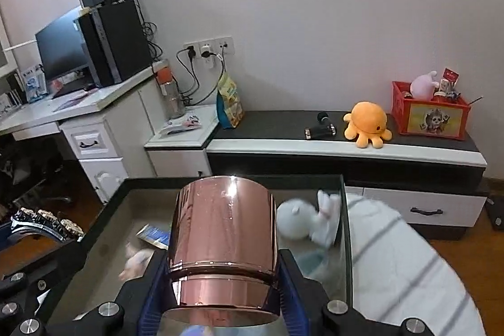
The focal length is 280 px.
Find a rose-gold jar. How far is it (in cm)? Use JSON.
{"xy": [224, 247], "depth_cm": 9.1}
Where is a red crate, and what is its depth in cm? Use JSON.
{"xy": [418, 118], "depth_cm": 85.0}
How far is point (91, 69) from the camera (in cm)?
106.7
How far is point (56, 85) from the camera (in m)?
1.604
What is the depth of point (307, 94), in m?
1.184
